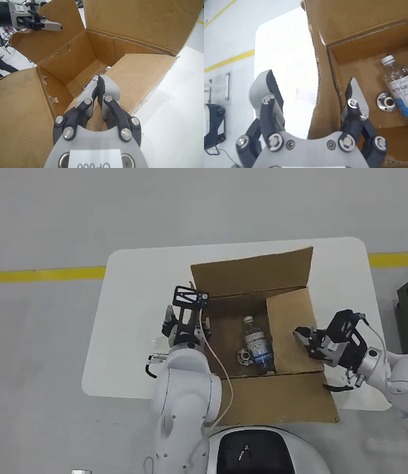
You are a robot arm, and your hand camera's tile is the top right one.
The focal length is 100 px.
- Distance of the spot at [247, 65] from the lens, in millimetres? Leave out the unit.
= 1502
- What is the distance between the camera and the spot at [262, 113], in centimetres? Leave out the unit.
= 7.7
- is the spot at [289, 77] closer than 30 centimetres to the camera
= no
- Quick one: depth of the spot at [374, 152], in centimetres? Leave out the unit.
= 6.3
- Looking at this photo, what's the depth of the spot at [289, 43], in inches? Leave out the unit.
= 17.2
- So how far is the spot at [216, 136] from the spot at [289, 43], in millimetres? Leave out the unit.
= 1937
